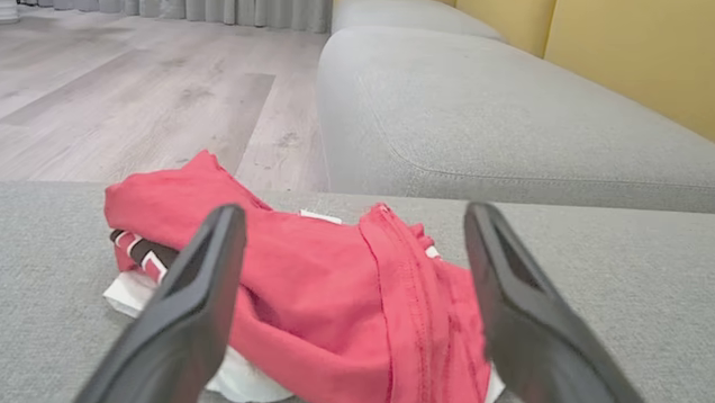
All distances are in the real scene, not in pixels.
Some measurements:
Straight-line distance, pixel (563, 188) to pixel (152, 74): 191.5 cm.
Straight-line distance, pixel (304, 103) to pixel (539, 330): 198.5 cm.
Straight-line distance, pixel (443, 357) to pixel (241, 378): 8.5 cm.
In this image, the depth of pixel (443, 357) is roughly 23.8 cm.
Along the camera's viewing axis, pixel (563, 188) is 68.1 cm out.
Depth-wise, of pixel (241, 378) and pixel (304, 103), the nearer is pixel (241, 378).
The depth of pixel (539, 330) is 8.6 cm.
